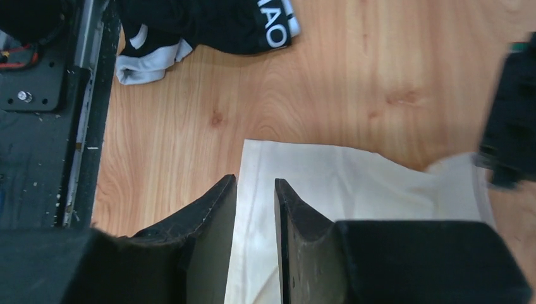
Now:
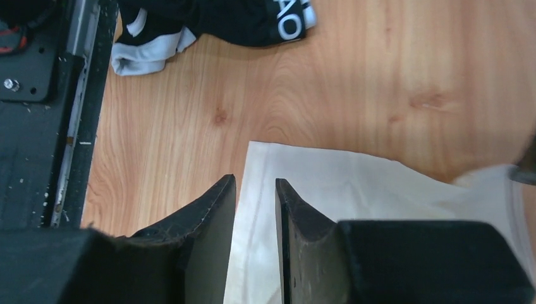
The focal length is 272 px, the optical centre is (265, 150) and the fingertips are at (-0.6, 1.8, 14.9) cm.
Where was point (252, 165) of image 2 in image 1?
[247, 161]
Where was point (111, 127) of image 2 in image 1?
[117, 132]
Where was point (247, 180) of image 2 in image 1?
[243, 175]
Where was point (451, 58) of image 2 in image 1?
[422, 59]
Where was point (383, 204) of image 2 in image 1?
[367, 192]
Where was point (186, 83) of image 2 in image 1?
[185, 89]
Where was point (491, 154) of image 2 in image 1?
[459, 143]
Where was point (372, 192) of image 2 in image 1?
[356, 182]
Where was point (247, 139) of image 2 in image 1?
[242, 137]
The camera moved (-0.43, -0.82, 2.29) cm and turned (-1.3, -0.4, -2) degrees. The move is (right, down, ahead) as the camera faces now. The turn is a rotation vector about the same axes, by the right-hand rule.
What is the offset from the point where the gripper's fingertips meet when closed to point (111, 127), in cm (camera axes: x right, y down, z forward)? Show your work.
Match in image 1: (117, 132)
Lens distortion: small
Corrected for the turn = (117, 132) rotated by (1.3, 0.4, 2) degrees = (120, 121)
Disparity in x = 120 − 111 = 9 px, too small to triangulate
Estimated depth ≈ 24.5 cm
Right of the camera = (x − centre x) × depth ÷ focal length = (111 − 265) × 24.5 ÷ 272 = -13.9 cm
Down from the camera = (y − centre y) × depth ÷ focal length = (127 − 150) × 24.5 ÷ 272 = -2.1 cm
Offset = (right, down, depth) − fingertips = (-13.9, -2.1, 24.5) − (-0.6, 1.8, 14.9) = (-13.3, -3.9, 9.6) cm
Would closing now pinch that exact spot? no
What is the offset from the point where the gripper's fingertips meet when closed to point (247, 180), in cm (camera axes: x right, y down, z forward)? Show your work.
Match in image 1: (243, 175)
Lens distortion: small
Corrected for the turn = (243, 175) rotated by (1.3, 0.4, 2) degrees = (244, 168)
Disparity in y = 168 − 180 = -12 px
Pixels from centre = 168 − 150 = 18 px
Depth = (focal length × move down − pixels from centre × move ahead) ÷ disparity = (272 × (-0.82) − 18 × 2.29) ÷ (-12) = (-223.04 − 41.22) ÷ (-12) = -264.26 ÷ (-12) = 22.0 cm
Right of the camera = (x − centre x) × depth ÷ focal length = (247 − 265) × 22.0 ÷ 272 = -1.5 cm
Down from the camera = (y − centre y) × depth ÷ focal length = (180 − 150) × 22.0 ÷ 272 = 2.4 cm
Offset = (right, down, depth) − fingertips = (-1.5, 2.4, 22.0) − (-0.6, 1.8, 14.9) = (-0.9, 0.6, 7.1) cm
Would closing now pinch that exact spot? no
